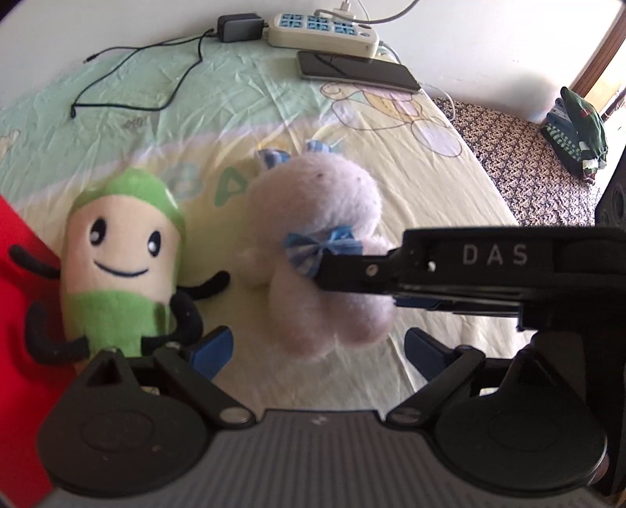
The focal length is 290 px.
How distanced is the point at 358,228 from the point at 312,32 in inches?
13.93

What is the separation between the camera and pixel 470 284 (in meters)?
0.08

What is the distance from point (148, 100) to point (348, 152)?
0.24 meters

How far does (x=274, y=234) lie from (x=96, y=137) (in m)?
0.26

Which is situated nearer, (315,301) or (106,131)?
(315,301)

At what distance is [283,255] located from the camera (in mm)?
160

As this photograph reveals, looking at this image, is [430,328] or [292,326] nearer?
[292,326]

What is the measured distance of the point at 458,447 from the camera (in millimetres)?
46

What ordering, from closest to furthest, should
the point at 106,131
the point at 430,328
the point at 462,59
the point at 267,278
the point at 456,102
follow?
the point at 267,278, the point at 430,328, the point at 106,131, the point at 462,59, the point at 456,102

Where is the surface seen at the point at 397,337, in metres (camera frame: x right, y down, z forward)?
(0.051, 0.053, 0.190)

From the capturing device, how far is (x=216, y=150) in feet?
0.77

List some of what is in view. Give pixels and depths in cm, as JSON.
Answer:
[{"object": "green doll", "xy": [121, 266], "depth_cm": 11.4}, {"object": "bed", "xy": [450, 188], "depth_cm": 26.8}, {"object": "pink bunny", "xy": [313, 250], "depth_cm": 15.3}]

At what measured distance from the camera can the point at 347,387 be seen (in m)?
0.17

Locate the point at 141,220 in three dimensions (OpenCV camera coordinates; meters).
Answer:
(-0.091, -0.020, 0.126)

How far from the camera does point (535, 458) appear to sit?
37mm

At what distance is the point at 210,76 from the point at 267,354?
32.7cm

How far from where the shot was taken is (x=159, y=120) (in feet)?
0.80

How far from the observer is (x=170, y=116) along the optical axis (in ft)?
0.81
